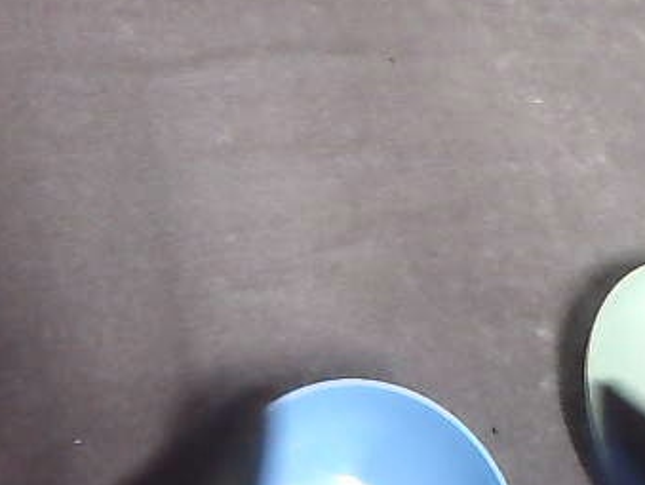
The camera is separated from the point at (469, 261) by 482 millimeters.
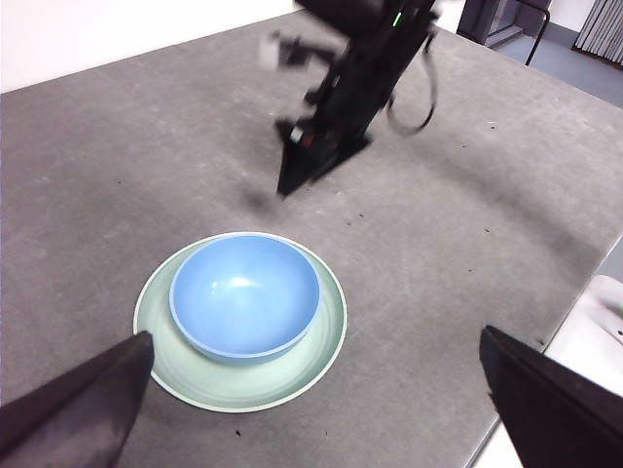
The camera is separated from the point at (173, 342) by 405 millimeters.
